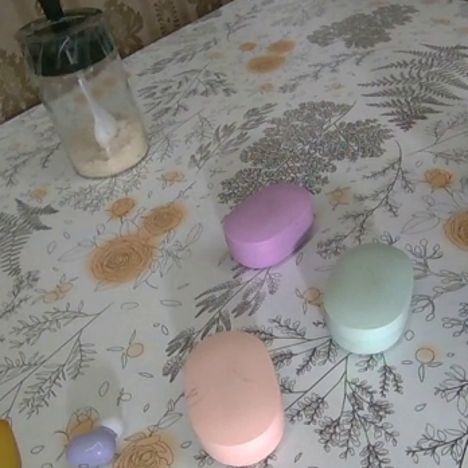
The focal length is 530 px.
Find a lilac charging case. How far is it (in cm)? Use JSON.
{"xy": [269, 225], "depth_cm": 29.9}
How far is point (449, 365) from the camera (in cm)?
24.5
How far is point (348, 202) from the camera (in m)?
0.345
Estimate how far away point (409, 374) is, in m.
0.244
